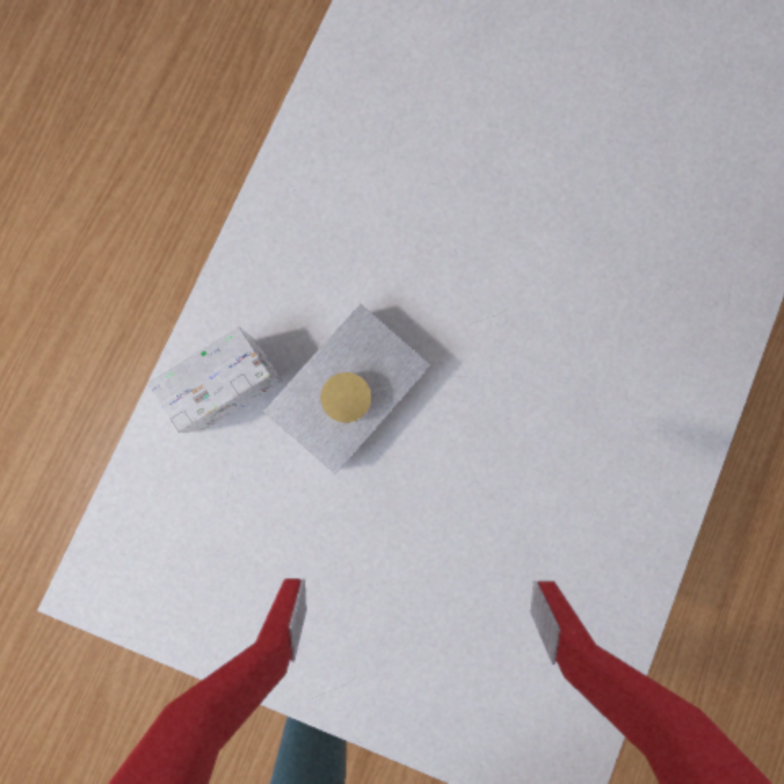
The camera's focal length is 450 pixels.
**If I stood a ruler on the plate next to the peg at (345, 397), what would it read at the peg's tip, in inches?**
0.9

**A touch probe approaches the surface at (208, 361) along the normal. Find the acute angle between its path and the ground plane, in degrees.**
90

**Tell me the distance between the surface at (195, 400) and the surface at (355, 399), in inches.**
5.3

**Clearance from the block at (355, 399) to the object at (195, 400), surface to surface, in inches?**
0.5

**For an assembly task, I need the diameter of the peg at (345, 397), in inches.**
1.7

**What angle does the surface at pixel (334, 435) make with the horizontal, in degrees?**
0

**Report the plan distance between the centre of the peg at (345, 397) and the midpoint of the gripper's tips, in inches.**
3.1

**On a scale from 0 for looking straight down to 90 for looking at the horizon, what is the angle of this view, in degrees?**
6

